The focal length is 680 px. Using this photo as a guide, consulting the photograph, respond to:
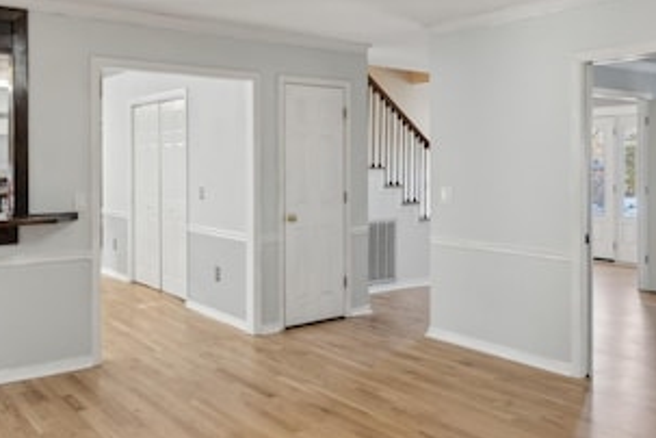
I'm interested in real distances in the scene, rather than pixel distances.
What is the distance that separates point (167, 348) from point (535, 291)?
9.38ft

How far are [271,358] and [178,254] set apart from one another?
2608 millimetres

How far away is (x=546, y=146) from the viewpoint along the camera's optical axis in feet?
15.1

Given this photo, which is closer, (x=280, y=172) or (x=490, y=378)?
(x=490, y=378)

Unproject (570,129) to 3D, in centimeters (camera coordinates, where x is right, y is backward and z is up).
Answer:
(164, -442, 61)

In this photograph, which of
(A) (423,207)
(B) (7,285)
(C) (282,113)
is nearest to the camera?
(B) (7,285)

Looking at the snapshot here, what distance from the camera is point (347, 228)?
249 inches

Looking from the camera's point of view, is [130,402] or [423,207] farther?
[423,207]

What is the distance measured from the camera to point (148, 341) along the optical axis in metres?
5.73

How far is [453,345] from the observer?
5350mm

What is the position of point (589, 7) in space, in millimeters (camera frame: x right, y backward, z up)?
(1725, -4258, 1388)

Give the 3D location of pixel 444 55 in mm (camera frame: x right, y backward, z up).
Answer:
(952, -5352, 1322)

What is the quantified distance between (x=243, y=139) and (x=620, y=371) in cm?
349

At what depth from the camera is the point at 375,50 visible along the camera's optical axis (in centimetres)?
671

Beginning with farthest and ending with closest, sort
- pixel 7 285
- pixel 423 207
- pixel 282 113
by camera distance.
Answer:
1. pixel 423 207
2. pixel 282 113
3. pixel 7 285

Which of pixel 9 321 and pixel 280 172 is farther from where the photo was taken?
pixel 280 172

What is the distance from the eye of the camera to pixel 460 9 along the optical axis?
4.82m

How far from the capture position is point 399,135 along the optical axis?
25.9 ft

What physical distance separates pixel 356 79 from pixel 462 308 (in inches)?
92.9

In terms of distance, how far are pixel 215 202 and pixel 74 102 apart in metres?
1.79

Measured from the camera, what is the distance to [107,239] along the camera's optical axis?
9.13 meters

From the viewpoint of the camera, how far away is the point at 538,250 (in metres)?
4.71

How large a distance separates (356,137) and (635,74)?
3358mm
